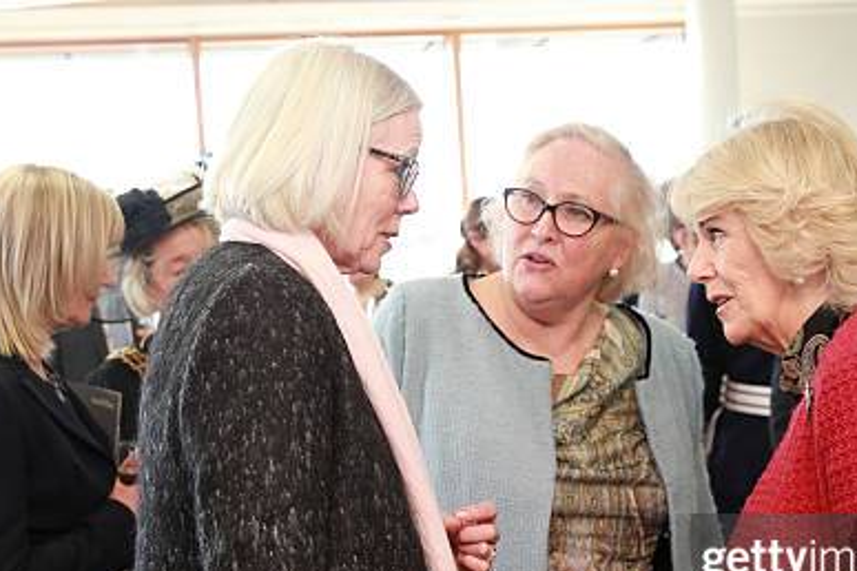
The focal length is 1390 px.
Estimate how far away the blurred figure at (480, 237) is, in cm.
457.0
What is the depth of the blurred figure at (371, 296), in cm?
375.5
